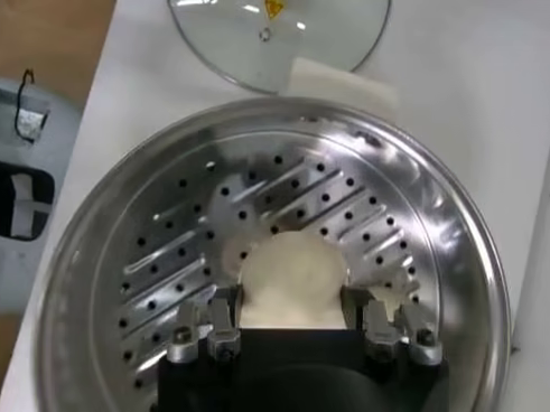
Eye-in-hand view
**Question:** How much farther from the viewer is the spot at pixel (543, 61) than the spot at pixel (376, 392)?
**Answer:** 381 millimeters.

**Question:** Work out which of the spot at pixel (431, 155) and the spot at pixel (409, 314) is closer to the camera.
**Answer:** The spot at pixel (409, 314).

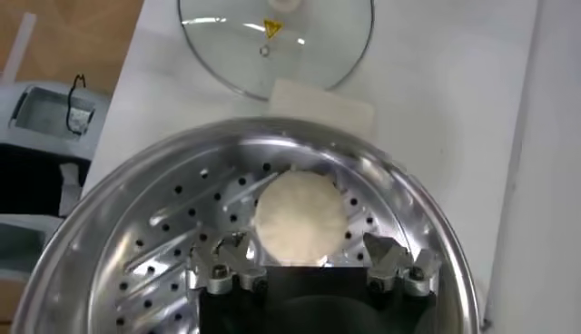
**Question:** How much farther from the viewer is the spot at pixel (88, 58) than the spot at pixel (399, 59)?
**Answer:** 651 millimeters.

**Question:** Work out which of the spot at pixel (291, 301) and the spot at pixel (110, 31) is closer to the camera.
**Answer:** The spot at pixel (291, 301).

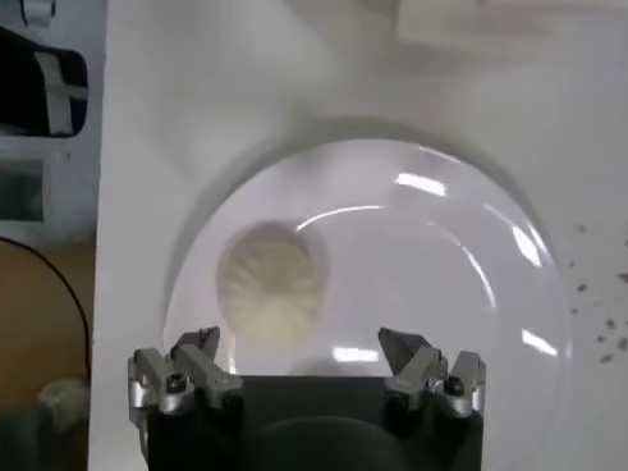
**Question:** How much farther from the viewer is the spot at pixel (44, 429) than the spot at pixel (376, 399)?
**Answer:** 744 millimeters.

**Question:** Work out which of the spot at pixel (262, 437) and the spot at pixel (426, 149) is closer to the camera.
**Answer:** The spot at pixel (262, 437).

